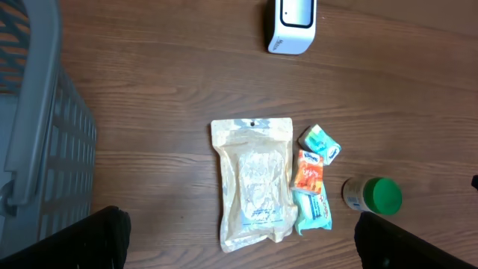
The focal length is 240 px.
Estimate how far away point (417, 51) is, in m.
0.64
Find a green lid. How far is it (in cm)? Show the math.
Location: (382, 193)
Opposite edges: (364, 196), (401, 196)
Apparent size = 401 - 364 = 37 px
Actual size ≈ 6.9 cm
Distance from the camera = focal length × actual size / apparent size = 240 × 6.9 / 37 = 44.8 cm
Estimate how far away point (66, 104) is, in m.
0.23
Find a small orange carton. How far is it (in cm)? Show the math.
Location: (308, 182)
Opposite edges: (306, 192), (313, 153)
Apparent size = √((313 - 306)² + (192 - 153)²) = 40 px
Actual size ≈ 7.5 cm
Distance from the camera = focal length × actual size / apparent size = 240 × 7.5 / 40 = 45.0 cm
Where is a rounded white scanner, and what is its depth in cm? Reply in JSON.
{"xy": [289, 23], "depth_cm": 46.7}
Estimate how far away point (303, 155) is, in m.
0.46
